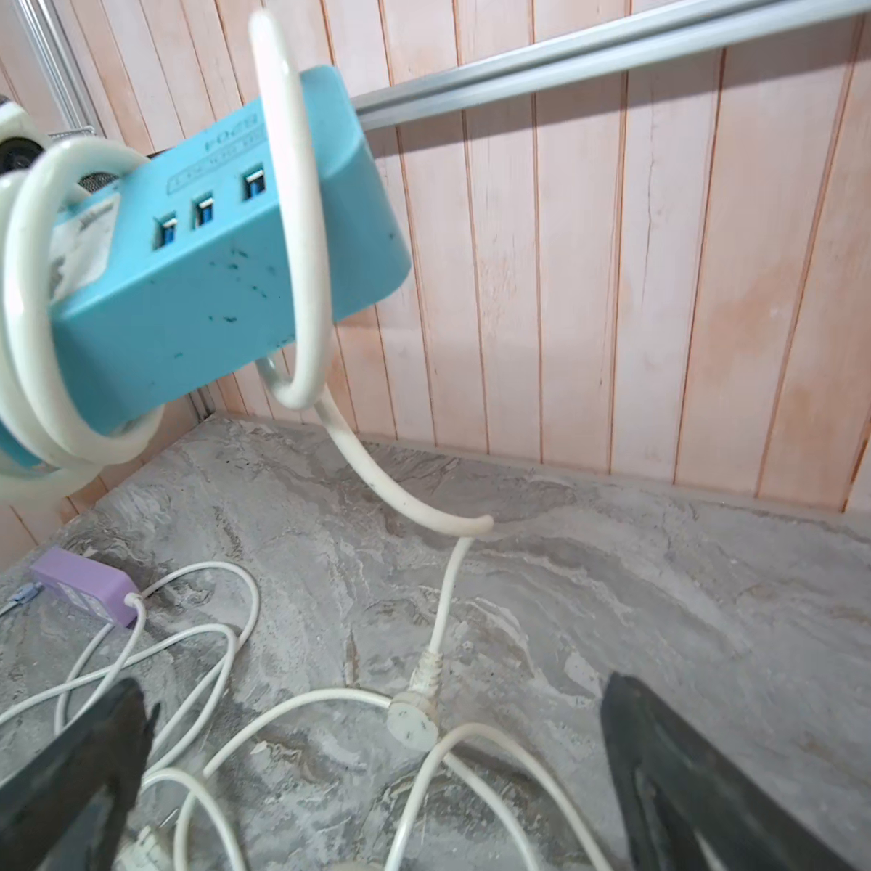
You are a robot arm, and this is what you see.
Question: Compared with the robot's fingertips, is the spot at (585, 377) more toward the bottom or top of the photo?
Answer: Top.

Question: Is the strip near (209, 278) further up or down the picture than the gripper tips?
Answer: Up.

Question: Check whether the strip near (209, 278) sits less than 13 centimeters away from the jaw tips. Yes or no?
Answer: Yes.

